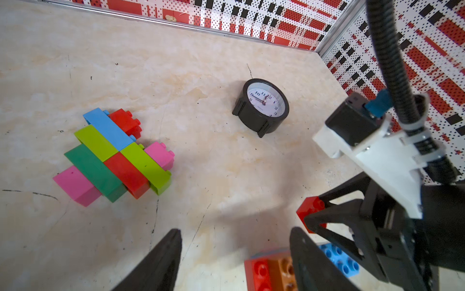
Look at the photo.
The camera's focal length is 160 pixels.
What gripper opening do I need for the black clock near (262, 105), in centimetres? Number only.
9.3
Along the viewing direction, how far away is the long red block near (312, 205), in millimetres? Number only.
209
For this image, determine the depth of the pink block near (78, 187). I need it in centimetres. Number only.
16.6
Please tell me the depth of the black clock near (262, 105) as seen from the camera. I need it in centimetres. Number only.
33.2
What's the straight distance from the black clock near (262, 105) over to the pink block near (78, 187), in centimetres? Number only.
29.5
